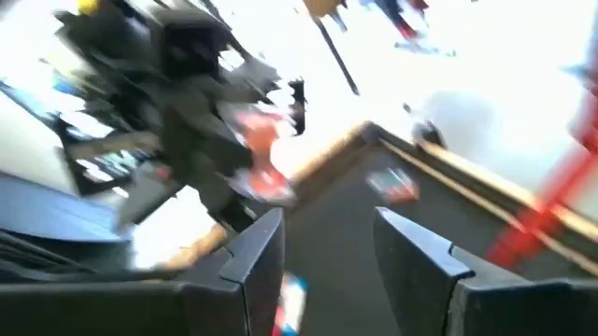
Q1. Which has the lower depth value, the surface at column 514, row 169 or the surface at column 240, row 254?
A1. the surface at column 240, row 254

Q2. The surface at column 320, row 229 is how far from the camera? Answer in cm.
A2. 61 cm

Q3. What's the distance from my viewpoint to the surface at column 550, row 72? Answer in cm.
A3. 178 cm

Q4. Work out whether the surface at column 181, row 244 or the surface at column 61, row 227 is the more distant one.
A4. the surface at column 61, row 227

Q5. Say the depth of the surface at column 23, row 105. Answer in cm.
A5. 284 cm

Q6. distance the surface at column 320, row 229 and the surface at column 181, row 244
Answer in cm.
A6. 43 cm

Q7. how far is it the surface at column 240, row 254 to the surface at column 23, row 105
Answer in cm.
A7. 388 cm

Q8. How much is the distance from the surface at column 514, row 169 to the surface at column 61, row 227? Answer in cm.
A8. 330 cm

